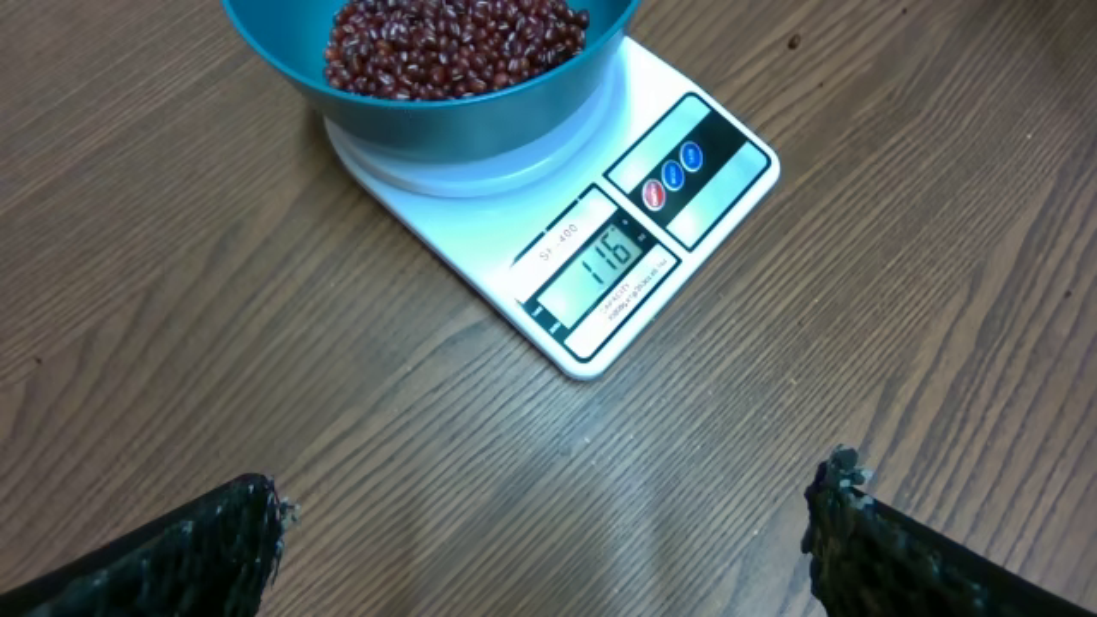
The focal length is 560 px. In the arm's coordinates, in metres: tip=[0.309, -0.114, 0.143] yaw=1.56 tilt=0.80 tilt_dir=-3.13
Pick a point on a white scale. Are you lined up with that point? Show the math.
White scale: at (576, 223)
Going straight down, the gripper lands at: (556, 507)
Gap right in the image ~ 0.009 m
Gap up in the image ~ 0.124 m
Image right, in the arm's axes = (cos(yaw), sin(yaw)) = (cos(1.56), sin(1.56)) = (0.011, 1.000)
Image up, in the arm's axes = (-sin(yaw), cos(yaw)) = (-1.000, 0.011)
Move = gap right * image right + gap up * image up = 0.009 * (0.011, 1.000) + 0.124 * (-1.000, 0.011) = (-0.124, 0.010) m
Goal = tip + move = (0.309, -0.114) + (-0.124, 0.010) = (0.185, -0.104) m
Length of the move = sqrt((-0.124)**2 + 0.010**2) = 0.124 m
Lined up (within 0.02 m)? 0.124 >= 0.02, so no
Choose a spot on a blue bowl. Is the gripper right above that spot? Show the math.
Blue bowl: at (436, 131)
Going straight down, the gripper lands at: (556, 507)
Gap right in the image ~ -0.043 m
Gap up in the image ~ 0.127 m
Image right, in the arm's axes = (cos(yaw), sin(yaw)) = (cos(1.56), sin(1.56)) = (0.011, 1.000)
Image up, in the arm's axes = (-sin(yaw), cos(yaw)) = (-1.000, 0.011)
Move = gap right * image right + gap up * image up = -0.043 * (0.011, 1.000) + 0.127 * (-1.000, 0.011) = (-0.127, -0.042) m
Goal = tip + move = (0.309, -0.114) + (-0.127, -0.042) = (0.182, -0.156) m
Length of the move = sqrt((-0.127)**2 + (-0.042)**2) = 0.134 m
Lined up (within 0.02 m)? 0.134 >= 0.02, so no
